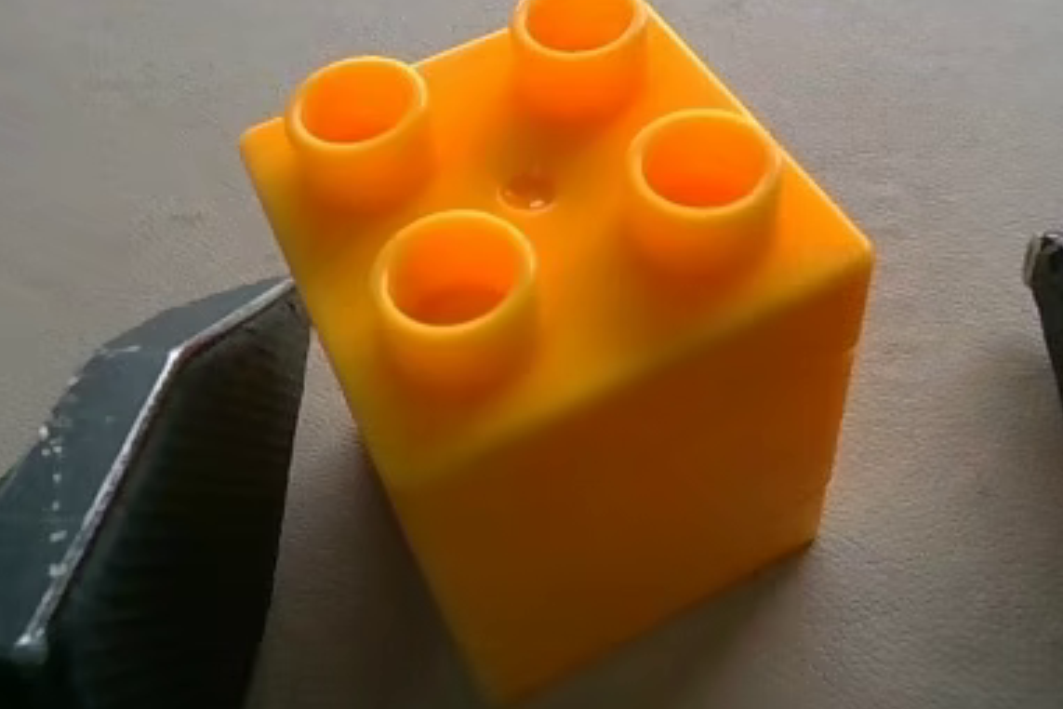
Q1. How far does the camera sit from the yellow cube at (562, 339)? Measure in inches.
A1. 2.7

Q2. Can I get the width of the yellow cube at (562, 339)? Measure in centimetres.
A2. 3.4

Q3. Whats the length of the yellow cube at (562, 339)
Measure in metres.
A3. 0.049

